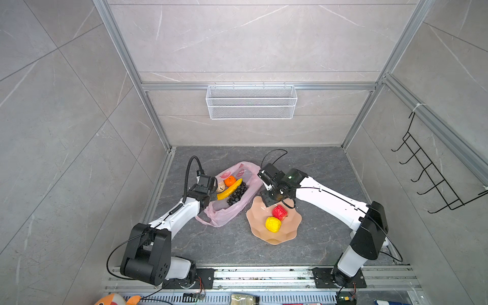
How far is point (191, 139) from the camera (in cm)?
123.4
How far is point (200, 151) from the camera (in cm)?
121.5
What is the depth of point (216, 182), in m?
0.755
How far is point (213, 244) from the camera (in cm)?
84.0
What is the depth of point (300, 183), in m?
0.549
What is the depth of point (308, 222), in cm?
90.6
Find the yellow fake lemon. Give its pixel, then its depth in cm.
(272, 223), 83.8 cm
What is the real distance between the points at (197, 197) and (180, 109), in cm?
63.3
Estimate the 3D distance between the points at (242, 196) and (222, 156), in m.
0.363
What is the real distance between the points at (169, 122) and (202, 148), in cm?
25.4
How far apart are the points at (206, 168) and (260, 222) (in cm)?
46.5
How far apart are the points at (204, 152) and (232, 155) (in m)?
0.184
